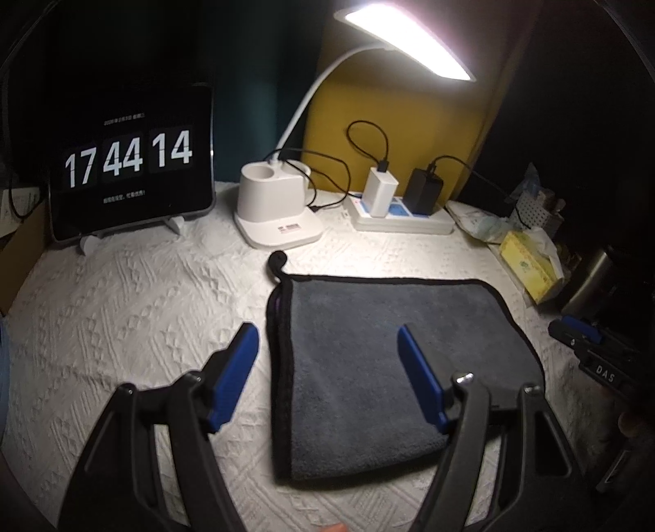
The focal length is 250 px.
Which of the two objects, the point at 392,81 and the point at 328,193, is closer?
the point at 392,81

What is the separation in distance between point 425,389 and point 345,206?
0.337m

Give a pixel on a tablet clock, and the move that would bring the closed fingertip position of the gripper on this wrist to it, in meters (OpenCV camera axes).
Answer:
[132, 159], offset (-0.243, -0.166, 0.093)

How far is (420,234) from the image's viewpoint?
0.387 metres

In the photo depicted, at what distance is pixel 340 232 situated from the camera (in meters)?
0.342

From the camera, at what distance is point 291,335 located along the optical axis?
200 millimetres

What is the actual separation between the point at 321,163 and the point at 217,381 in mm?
358

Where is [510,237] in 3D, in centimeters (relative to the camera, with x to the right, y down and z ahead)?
(30.5, -4.4, 33.2)

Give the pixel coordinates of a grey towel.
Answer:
[392, 352]

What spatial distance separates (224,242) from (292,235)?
0.275 ft

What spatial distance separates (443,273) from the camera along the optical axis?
326mm

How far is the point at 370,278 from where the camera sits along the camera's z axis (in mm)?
283

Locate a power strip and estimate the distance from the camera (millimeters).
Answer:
(401,217), 366 millimeters

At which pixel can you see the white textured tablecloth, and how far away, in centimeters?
(134, 311), 18.5 centimeters

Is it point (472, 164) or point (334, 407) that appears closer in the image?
point (334, 407)

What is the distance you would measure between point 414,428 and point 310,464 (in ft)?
0.264

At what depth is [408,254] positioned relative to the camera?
1.115 feet

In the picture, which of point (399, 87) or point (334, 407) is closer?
point (334, 407)

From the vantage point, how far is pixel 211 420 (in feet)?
0.197

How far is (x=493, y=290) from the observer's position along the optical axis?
11.75 inches

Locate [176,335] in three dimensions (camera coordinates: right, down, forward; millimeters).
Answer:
(-130, 62, 184)
